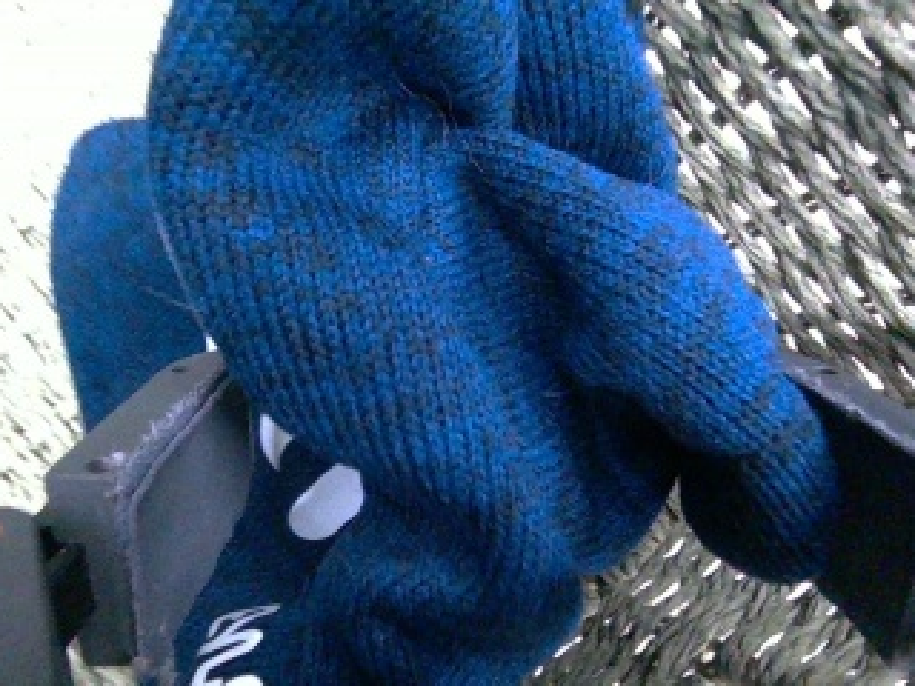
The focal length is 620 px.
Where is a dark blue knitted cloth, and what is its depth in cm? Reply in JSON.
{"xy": [484, 318], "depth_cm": 7.2}
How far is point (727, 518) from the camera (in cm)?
7.8
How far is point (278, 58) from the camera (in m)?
0.061
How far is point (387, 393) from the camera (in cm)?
6.7
